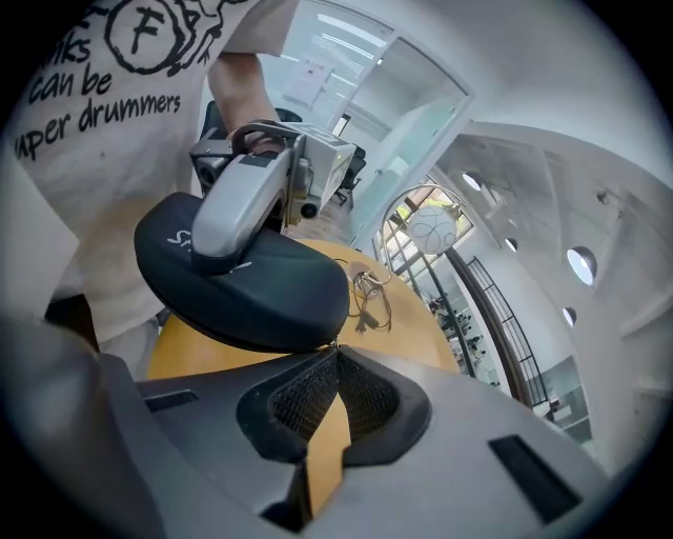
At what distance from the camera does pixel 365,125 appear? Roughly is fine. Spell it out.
three hundred twenty-two centimetres
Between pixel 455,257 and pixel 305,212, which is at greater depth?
pixel 455,257
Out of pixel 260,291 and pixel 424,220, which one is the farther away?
pixel 424,220
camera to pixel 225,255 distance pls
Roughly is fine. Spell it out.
seven centimetres
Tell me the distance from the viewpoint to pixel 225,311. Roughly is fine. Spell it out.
seven centimetres
